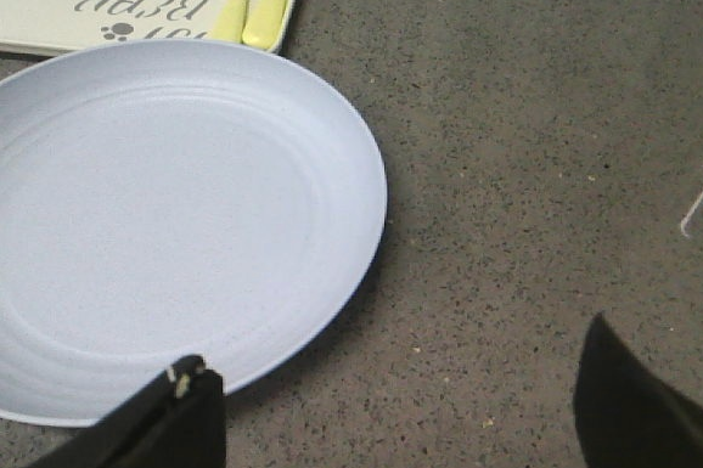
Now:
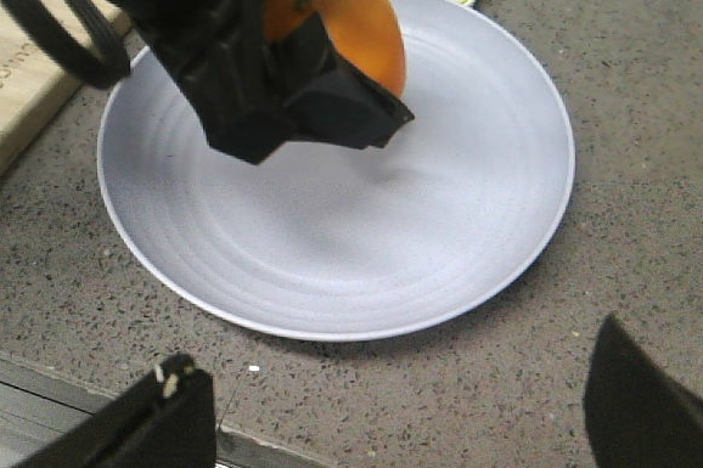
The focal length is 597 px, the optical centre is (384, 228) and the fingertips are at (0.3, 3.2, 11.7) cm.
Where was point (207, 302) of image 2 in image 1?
[13, 409]
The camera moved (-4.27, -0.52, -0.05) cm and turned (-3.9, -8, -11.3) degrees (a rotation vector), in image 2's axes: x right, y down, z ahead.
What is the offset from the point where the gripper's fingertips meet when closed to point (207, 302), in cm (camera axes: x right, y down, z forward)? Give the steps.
Match in image 1: (13, 409)
Lens distortion: small
With the camera's turn undone = (13, 409) rotated by (3.9, 8, 11.3) degrees = (102, 293)
Shift in x = 102 - 207 = -105 px
Pixels from centre = 102 - 384 = -282 px
Depth = (focal length * move right - pixels from centre * move ahead) / shift = (597 * (-4.27) - (-282) * (-0.05)) / (-105) = (-2549.19 - 14.1) / (-105) = -2563.29 / (-105) = 24.4 cm
Right of the camera = (x - centre x) * depth / focal length = (207 - 384) * 24.4 / 597 = -7.2 cm
Down from the camera = (y - centre y) * depth / focal length = (302 - 228) * 24.4 / 597 = 3.0 cm
From the fingertips = (right, down, depth) - fingertips = (-7.2, 3.0, 24.4) - (0.3, 3.2, 11.7) = (-7.5, -0.2, 12.7) cm
Would closing now pinch that exact spot? no
